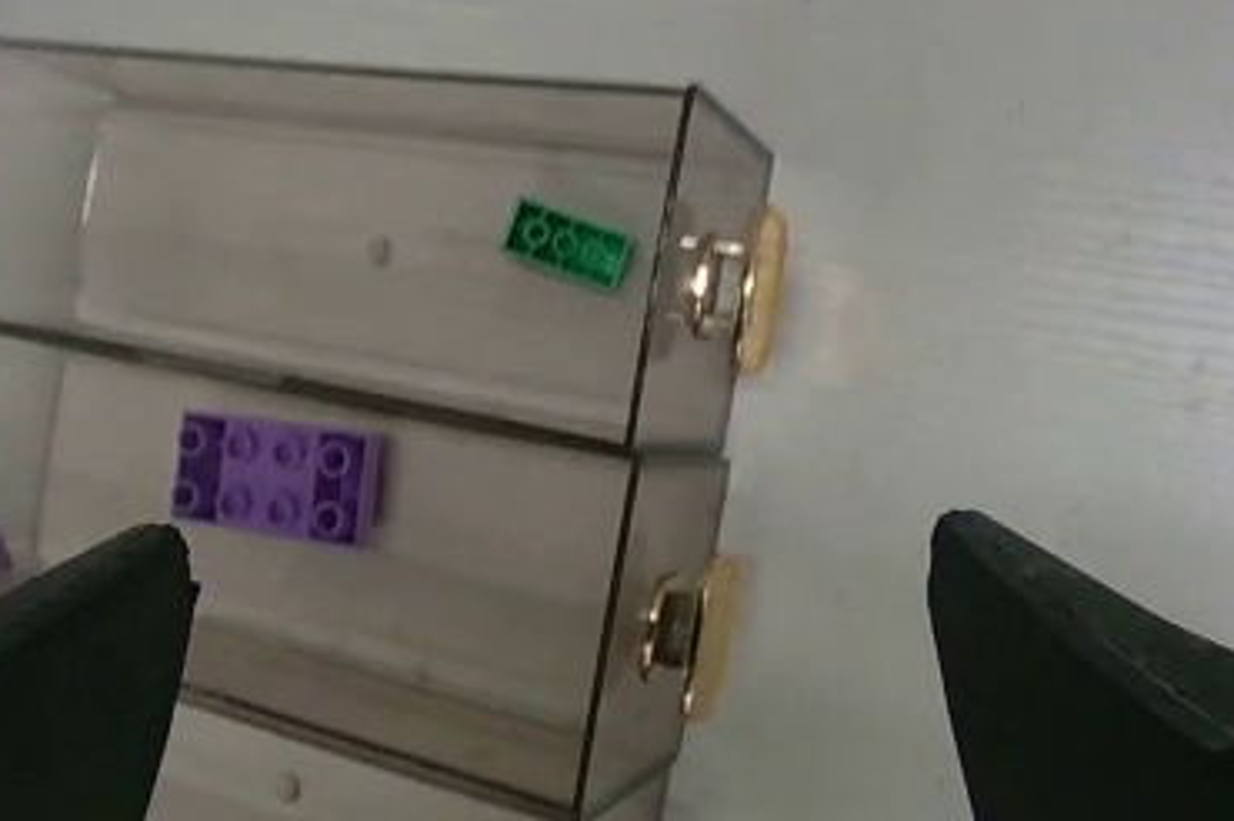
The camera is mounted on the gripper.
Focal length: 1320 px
> In the image, should the dark green lego at column 565, row 245 move up or down to reach the purple lego at column 281, row 478?
A) down
B) up
A
> Pretend the robot grabs the dark green lego at column 565, row 245 and brings it to the purple lego at column 281, row 478. Does the gripper carry it left or right in the frame?
A) right
B) left
B
> Would a 0.6 inches gap between the fingers be too small for the purple lego at column 281, row 478?
A) No
B) Yes
B
